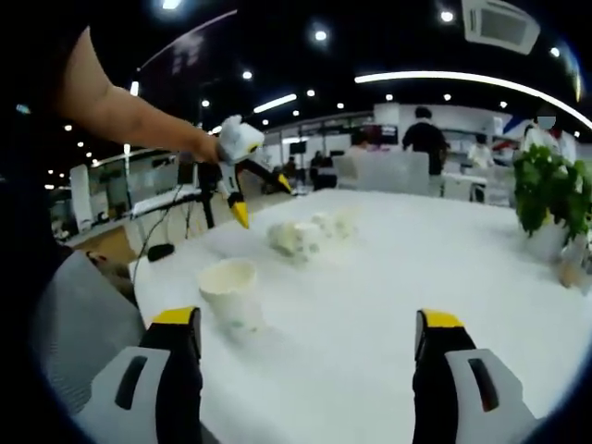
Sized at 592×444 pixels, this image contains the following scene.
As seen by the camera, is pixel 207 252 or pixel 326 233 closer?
pixel 326 233

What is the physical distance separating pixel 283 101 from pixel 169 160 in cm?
394.2

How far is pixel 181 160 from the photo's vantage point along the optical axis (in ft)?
2.359

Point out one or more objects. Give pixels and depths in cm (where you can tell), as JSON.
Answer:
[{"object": "long white table", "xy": [398, 277], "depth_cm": 32.0}, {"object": "potted green plant", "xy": [551, 199]}]

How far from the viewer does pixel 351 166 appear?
2351mm

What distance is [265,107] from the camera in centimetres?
425.0

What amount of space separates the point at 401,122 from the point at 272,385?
216.89 inches

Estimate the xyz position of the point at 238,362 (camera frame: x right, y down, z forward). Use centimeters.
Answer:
(-7.9, 16.1, 18.0)

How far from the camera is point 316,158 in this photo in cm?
524.8

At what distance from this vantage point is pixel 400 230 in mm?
520

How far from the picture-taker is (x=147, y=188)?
447.8cm

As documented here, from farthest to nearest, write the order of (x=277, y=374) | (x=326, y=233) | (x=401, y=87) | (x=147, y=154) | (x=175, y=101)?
1. (x=147, y=154)
2. (x=401, y=87)
3. (x=175, y=101)
4. (x=326, y=233)
5. (x=277, y=374)

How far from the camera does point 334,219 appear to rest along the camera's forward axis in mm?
434

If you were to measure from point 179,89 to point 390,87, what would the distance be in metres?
4.562

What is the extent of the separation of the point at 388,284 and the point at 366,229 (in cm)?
26.9

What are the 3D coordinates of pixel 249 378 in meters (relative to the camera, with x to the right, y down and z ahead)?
(-0.061, 0.166, 0.158)

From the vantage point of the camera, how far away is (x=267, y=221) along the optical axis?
0.706 metres
